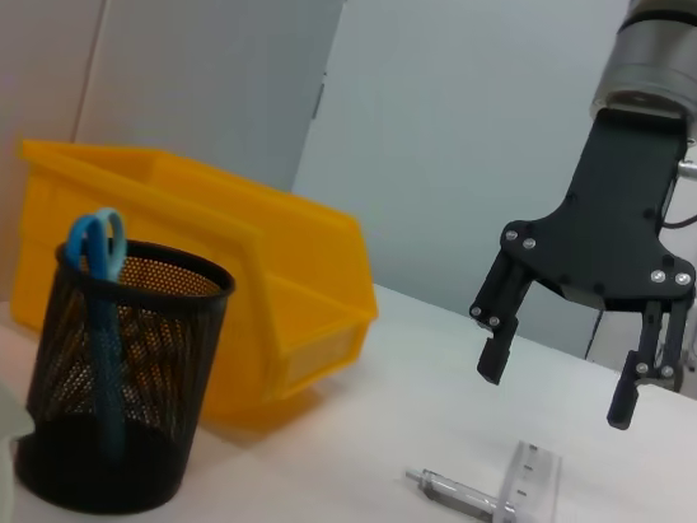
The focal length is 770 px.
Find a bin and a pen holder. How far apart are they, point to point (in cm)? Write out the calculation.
Bin: at (302, 309), depth ≈ 55.5 cm
Pen holder: at (165, 306), depth ≈ 33.0 cm
Gap across the image ≈ 5.4 cm
Depth gap = 55.5 − 33.0 = 22.5 cm
Straight-line distance = √(gap across the image² + depth gap²) = √(5.4² + 22.5²) = 23.1 cm
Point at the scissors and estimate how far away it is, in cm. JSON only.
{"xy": [107, 255], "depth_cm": 36.6}
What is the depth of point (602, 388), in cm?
72.4
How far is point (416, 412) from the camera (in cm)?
55.1
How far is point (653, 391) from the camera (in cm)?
76.1
